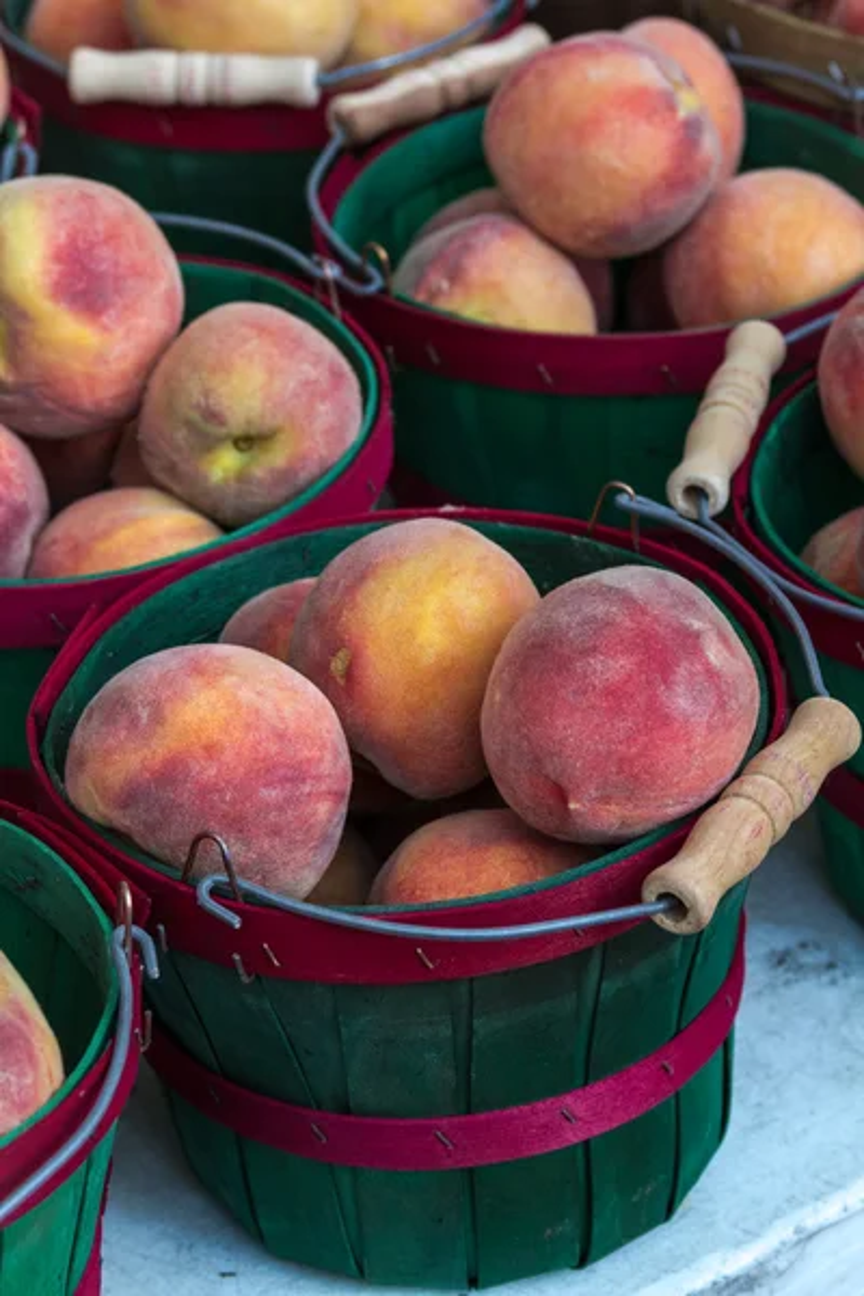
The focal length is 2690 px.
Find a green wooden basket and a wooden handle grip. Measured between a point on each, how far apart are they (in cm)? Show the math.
Green wooden basket: pixel (426, 1018), depth ≈ 70.0 cm
Wooden handle grip: pixel (193, 78), depth ≈ 104.2 cm
Offset across the image ≈ 33.0 cm
Depth offset = 104.2 - 70.0 = 34.2 cm
Distance = √(offset across the image² + depth offset²) = √(33.0² + 34.2²) = 47.5 cm
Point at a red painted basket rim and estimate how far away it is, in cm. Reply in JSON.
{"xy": [379, 951], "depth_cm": 68.3}
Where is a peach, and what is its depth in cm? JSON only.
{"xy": [217, 763], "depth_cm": 71.0}
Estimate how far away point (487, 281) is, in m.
0.976
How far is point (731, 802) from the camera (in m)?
0.705
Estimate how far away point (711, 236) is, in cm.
99.8
